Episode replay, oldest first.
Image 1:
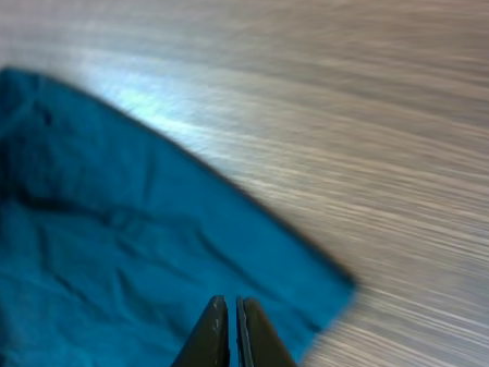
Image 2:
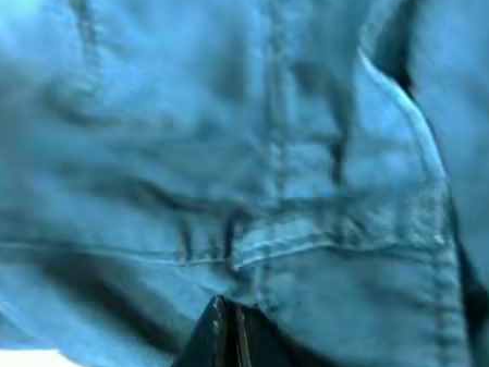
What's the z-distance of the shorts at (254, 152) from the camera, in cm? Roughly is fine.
12 centimeters.
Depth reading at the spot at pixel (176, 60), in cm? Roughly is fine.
13 centimeters.
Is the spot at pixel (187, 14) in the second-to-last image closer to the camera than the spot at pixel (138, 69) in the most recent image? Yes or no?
No.
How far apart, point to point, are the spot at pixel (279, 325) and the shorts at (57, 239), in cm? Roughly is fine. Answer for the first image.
18 centimeters.
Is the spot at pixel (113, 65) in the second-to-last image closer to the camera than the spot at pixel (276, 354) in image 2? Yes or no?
No.
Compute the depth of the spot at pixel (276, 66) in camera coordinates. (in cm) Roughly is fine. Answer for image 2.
11 centimeters.
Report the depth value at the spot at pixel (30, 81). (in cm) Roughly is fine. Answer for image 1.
29 centimeters.
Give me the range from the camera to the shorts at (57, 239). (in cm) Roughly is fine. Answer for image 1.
27 centimeters.
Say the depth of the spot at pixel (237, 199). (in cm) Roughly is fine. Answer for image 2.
12 centimeters.
